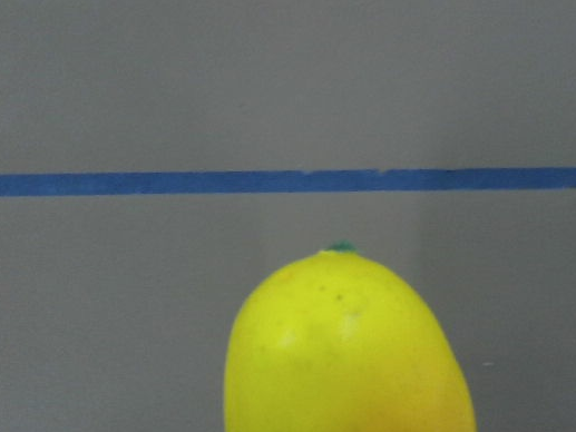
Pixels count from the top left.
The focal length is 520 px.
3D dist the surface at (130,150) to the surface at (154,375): 4.0 inches.
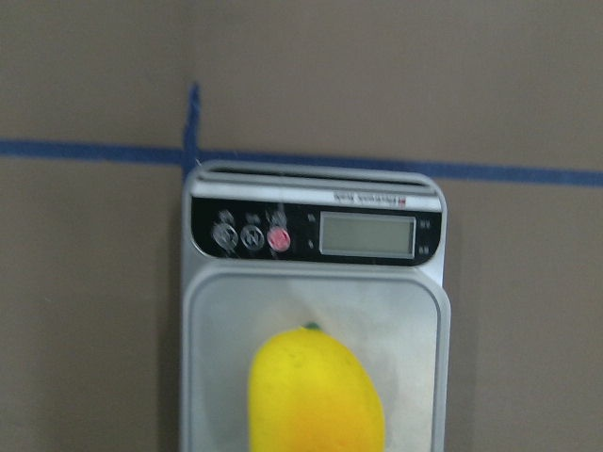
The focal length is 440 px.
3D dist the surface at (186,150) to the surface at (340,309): 5.1 inches.
